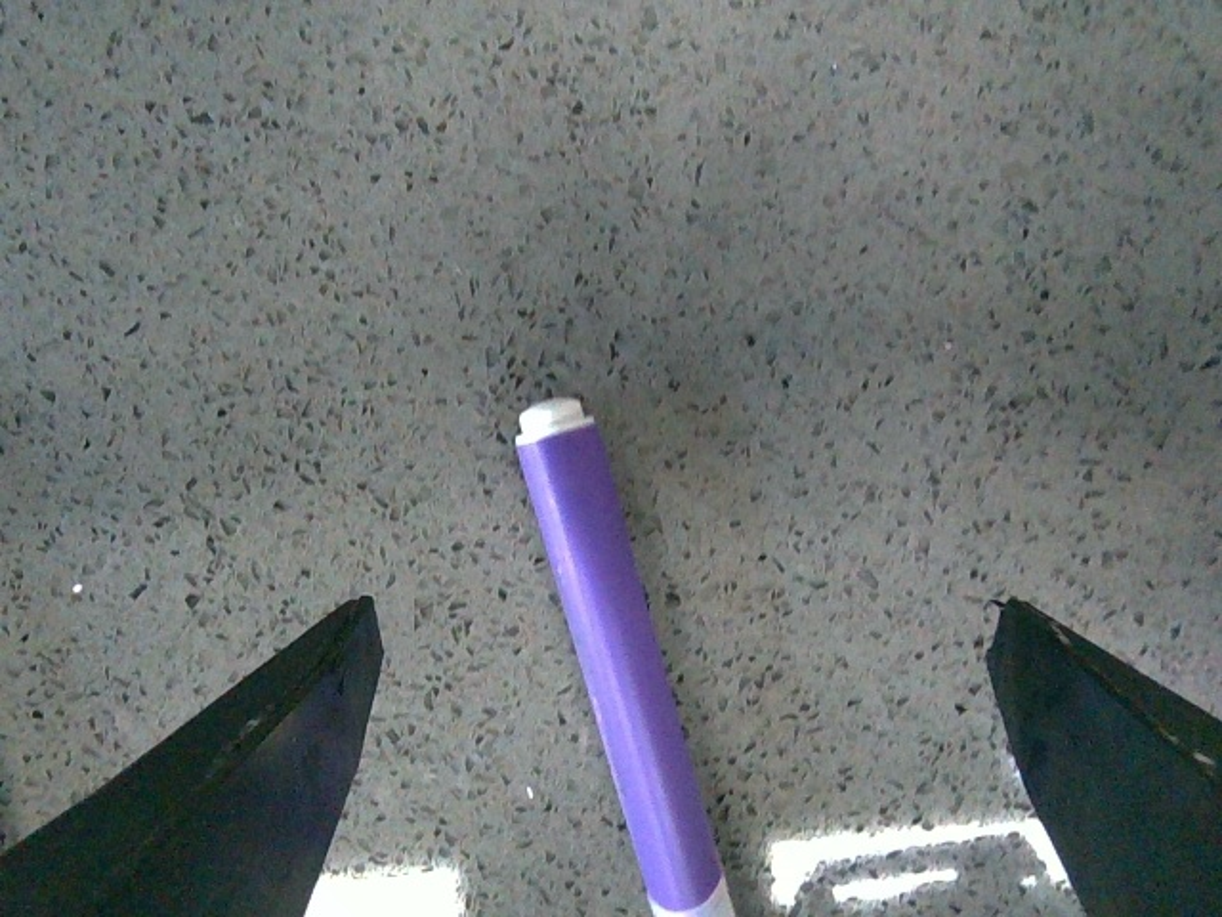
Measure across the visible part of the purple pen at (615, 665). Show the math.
Actual size: about 1.4 cm
Edge pixels: (585, 674), (660, 652)
Size in pixels = sqrt((660 - 585)^2 + (674 - 652)^2) = 78 px
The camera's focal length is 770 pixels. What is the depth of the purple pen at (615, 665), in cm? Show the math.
Depth = focal length * actual size / size in pixels = 770 * 1.4 / 78 = 13.8 cm
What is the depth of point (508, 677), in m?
0.151
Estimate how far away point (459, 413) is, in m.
0.149
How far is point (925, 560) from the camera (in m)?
0.150
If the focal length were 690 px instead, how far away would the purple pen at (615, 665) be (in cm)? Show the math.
Depth = focal length * actual size / size in pixels = 690 * 1.4 / 78 = 12.4 cm
